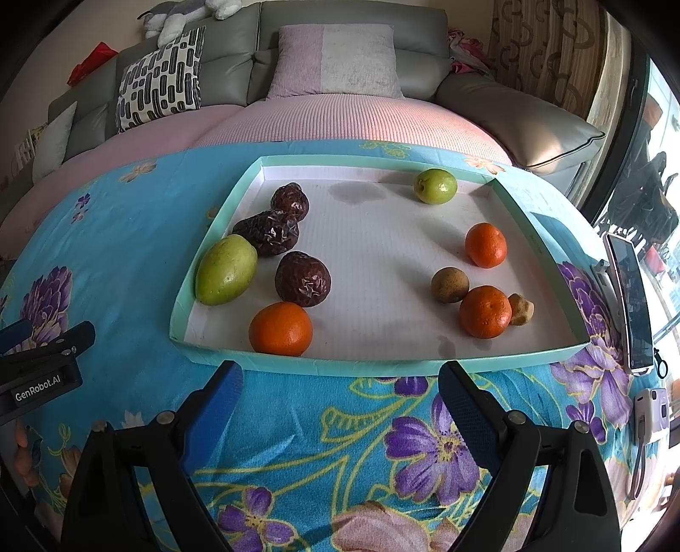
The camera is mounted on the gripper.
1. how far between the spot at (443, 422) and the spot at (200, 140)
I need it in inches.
about 24.7 in
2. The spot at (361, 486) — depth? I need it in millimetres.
about 107 mm
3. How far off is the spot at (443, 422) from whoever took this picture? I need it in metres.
about 0.128 m
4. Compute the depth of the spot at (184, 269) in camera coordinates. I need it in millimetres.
about 196 mm
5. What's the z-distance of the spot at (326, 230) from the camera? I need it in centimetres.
about 22.3 cm
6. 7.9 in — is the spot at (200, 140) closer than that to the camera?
no
